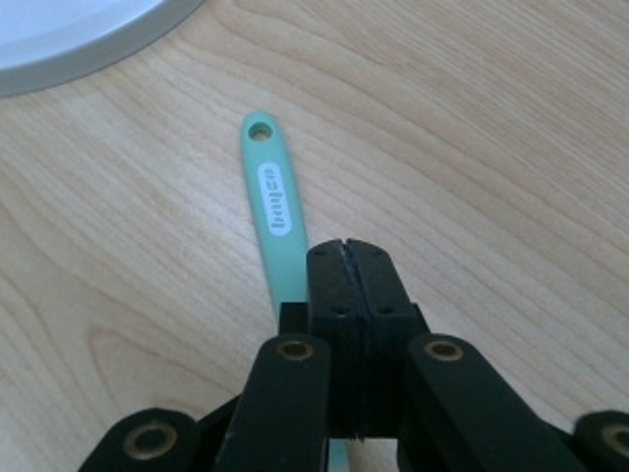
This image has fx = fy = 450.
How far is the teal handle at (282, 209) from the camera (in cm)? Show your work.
Actual size ≈ 1.4 cm
Edges: (252, 215), (299, 206)
Apparent size = √((299 − 252)² + (215 − 206)²) = 48 px
Depth = focal length × actual size / apparent size = 450 × 1.4 / 48 = 13.1 cm
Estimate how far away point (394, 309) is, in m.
0.080
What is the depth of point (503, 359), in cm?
12.7
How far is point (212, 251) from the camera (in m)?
0.136
